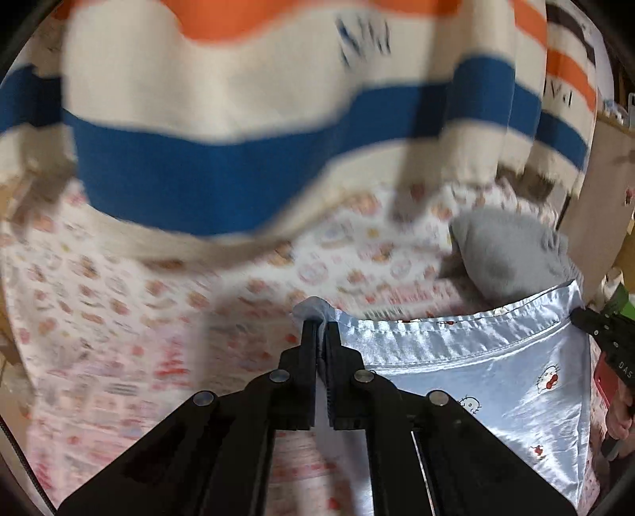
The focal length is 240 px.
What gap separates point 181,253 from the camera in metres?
0.153

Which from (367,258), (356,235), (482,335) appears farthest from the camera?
(367,258)

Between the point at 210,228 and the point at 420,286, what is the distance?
0.289m

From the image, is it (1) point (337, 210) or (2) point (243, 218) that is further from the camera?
(1) point (337, 210)

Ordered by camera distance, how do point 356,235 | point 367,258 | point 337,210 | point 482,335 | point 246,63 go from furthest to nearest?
point 367,258 → point 356,235 → point 337,210 → point 482,335 → point 246,63

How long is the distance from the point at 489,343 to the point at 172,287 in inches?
13.58

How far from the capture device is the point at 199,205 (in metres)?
0.134

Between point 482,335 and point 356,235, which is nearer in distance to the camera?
point 482,335

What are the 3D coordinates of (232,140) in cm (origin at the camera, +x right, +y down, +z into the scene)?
(-5.2, -7.6, 13.0)

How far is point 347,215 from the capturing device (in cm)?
25.5

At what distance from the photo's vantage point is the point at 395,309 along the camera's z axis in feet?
0.937

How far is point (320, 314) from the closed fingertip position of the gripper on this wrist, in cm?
0.9

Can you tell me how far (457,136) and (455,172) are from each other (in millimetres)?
30

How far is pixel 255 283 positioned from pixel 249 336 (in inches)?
2.85

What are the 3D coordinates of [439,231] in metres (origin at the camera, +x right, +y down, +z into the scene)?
(0.168, -0.045, 0.302)

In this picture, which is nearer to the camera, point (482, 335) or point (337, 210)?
point (482, 335)

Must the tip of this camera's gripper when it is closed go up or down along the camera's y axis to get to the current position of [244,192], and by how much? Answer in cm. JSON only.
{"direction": "up", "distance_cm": 7.9}

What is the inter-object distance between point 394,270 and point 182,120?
0.313 meters

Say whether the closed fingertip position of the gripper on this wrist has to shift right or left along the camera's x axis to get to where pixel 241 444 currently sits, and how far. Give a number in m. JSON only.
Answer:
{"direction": "left", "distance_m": 0.019}

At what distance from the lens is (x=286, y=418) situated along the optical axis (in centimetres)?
6.7

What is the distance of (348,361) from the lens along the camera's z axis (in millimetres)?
88

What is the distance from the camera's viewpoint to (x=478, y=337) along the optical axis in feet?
0.569

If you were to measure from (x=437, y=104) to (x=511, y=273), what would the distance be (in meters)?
0.220

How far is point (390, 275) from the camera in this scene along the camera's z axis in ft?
1.114

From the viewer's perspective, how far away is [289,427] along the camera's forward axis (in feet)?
0.218

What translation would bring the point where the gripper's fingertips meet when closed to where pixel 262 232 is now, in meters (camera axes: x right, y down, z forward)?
(-0.036, -0.056, 0.033)

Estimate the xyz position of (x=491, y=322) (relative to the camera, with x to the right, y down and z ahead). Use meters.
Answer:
(0.167, 0.055, 0.184)
